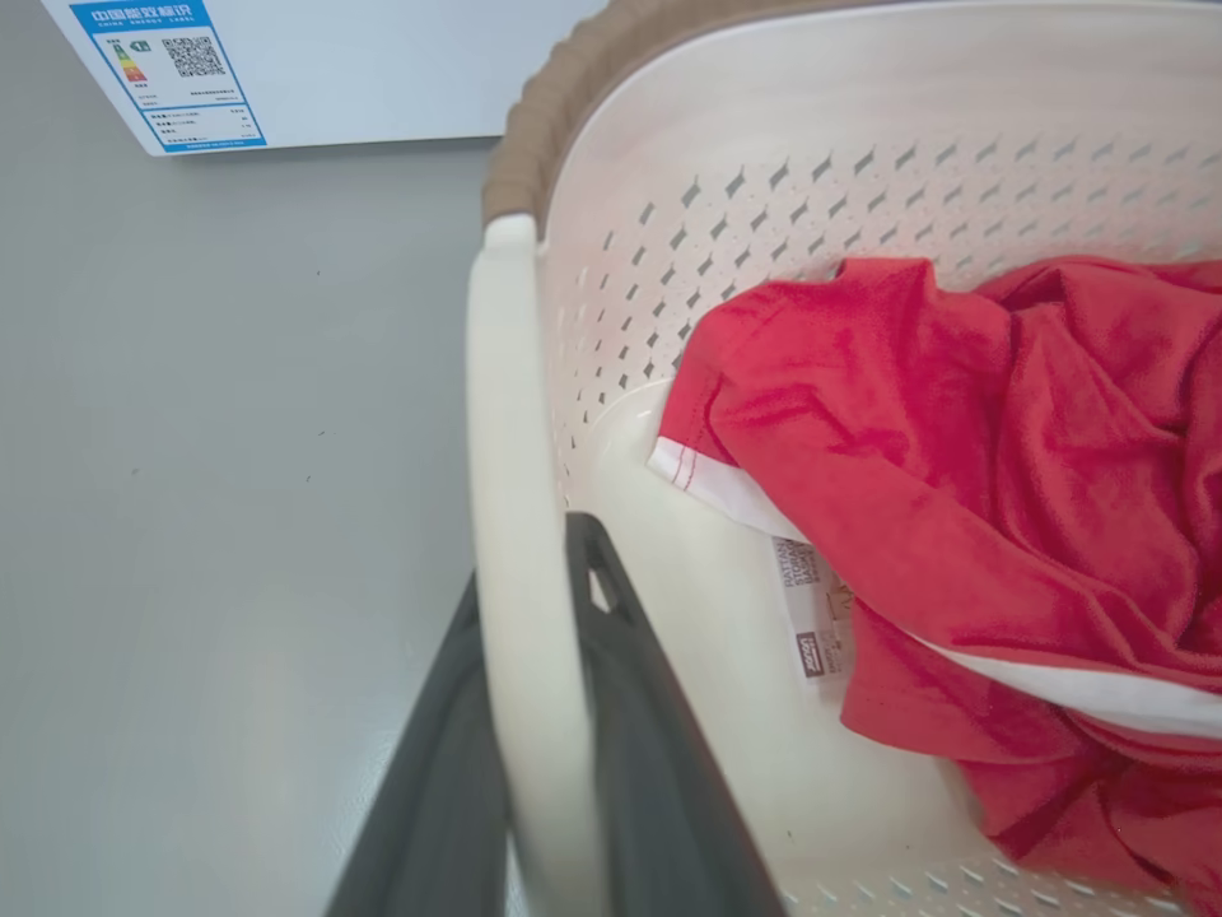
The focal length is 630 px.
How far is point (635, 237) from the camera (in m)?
0.177
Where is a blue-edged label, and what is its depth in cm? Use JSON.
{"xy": [157, 42], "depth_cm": 20.8}
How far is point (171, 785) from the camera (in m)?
0.216
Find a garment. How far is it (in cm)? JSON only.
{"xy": [1062, 450], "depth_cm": 19.7}
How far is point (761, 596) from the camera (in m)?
0.237
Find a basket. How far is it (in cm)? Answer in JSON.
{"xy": [761, 138], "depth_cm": 16.8}
